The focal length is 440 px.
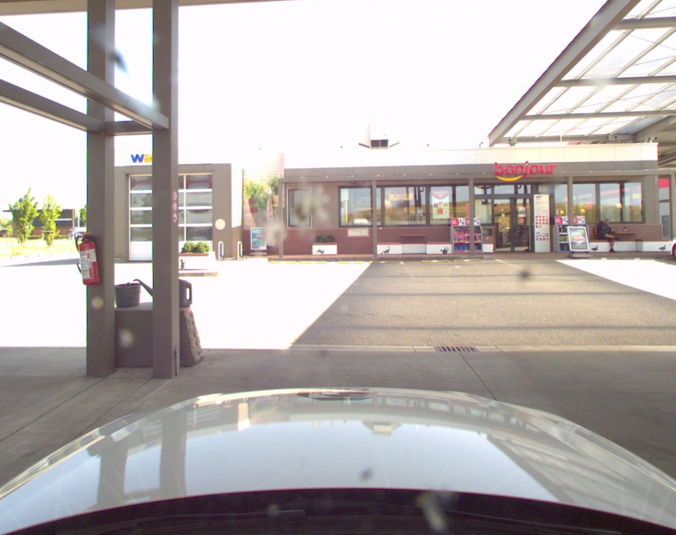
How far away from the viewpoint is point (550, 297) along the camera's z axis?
28.7 feet

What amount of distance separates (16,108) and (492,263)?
1432 cm

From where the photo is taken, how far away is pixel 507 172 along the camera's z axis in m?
16.6

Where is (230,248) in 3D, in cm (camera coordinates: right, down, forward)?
(-424, -76, 1727)

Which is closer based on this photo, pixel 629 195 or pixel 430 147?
pixel 430 147

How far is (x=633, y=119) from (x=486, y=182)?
17.9 feet

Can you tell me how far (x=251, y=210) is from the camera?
61.7 ft

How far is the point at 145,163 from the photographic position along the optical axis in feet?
56.1

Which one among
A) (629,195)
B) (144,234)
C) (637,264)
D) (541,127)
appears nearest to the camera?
(637,264)

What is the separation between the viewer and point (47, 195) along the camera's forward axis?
3728 centimetres

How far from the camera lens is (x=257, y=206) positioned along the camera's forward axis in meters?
18.8

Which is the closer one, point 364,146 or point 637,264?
point 637,264

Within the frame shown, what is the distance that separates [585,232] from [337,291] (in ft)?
37.3

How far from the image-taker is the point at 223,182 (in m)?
16.9

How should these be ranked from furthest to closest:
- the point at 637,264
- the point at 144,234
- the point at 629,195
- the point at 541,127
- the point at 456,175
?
the point at 629,195 > the point at 144,234 > the point at 541,127 > the point at 456,175 > the point at 637,264

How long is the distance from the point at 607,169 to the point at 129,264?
1924 centimetres

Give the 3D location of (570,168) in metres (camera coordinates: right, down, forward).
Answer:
(9.50, -4.02, 18.00)

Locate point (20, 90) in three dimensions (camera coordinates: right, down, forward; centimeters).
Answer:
(-245, -134, 322)

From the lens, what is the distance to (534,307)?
7.81 m

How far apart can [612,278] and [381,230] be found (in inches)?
353

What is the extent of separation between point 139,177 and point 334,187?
904 centimetres

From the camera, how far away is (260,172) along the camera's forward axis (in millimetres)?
18650

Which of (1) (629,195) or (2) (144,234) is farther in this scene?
(1) (629,195)
